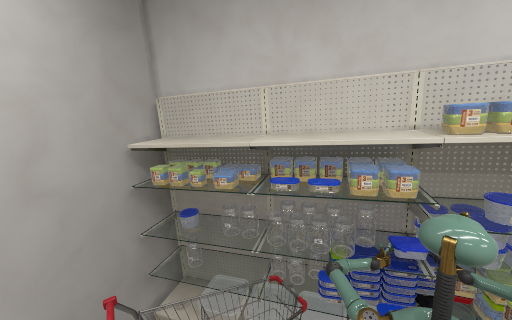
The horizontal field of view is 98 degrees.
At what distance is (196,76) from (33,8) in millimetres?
910

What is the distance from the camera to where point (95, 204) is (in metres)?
1.407

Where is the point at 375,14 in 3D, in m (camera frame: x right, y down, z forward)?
(0.701, -0.853, 1.298)

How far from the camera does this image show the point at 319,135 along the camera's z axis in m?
1.327

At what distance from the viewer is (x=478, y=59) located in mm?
1200

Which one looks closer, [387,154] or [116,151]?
[387,154]

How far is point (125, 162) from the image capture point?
1611 mm

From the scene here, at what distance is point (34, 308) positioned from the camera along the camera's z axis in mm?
1119

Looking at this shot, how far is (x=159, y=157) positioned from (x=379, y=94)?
1731 millimetres

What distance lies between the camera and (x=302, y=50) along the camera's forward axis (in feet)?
4.797

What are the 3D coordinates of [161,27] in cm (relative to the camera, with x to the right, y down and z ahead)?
(-74.4, -104.4, 174.3)

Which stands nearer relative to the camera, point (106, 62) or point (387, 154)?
point (387, 154)

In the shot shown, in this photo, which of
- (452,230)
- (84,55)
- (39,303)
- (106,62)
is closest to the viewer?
(452,230)

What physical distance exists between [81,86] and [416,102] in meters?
1.966

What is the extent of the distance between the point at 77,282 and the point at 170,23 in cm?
186.8

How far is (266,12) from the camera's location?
4.855 feet

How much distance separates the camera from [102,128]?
144.7 cm

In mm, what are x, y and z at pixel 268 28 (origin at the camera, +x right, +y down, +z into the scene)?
(85, -890, 1498)

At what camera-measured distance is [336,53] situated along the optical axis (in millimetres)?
1404

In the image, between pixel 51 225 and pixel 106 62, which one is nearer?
pixel 51 225

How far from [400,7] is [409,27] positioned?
0.403 ft

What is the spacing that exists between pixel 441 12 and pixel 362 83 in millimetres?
520

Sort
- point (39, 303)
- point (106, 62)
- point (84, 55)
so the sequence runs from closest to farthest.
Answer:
point (39, 303) → point (84, 55) → point (106, 62)
